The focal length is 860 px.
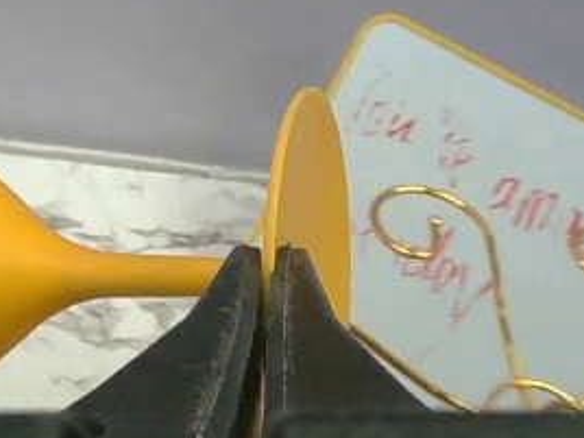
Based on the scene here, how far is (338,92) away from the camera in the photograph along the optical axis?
2.162 ft

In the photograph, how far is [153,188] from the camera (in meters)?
0.783

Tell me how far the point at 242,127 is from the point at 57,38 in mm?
194

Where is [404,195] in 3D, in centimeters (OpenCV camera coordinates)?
(8.7, -1.9, 66.3)

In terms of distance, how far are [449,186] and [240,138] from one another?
23.6 cm

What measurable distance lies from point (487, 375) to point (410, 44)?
26.4cm

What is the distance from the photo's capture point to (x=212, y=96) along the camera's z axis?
0.766 m

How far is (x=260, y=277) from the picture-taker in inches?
5.23

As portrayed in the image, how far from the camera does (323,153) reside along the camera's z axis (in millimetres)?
181

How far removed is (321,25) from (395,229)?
0.188 m

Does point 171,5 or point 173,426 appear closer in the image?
point 173,426

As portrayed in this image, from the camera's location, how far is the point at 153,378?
9.1cm

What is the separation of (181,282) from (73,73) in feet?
1.989

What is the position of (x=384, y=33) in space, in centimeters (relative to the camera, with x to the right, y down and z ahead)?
(7.1, -14.3, 65.0)

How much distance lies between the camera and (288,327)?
0.107 metres

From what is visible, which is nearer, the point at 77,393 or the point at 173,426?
the point at 173,426

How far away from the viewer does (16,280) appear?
0.145 m

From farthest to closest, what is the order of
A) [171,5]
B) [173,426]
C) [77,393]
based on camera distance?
[171,5]
[77,393]
[173,426]

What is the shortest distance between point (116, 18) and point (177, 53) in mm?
62

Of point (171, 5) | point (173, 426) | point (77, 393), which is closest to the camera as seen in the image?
point (173, 426)

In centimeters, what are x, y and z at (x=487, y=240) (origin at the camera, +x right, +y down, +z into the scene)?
(15.1, 1.6, 66.0)

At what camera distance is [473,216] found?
657 mm
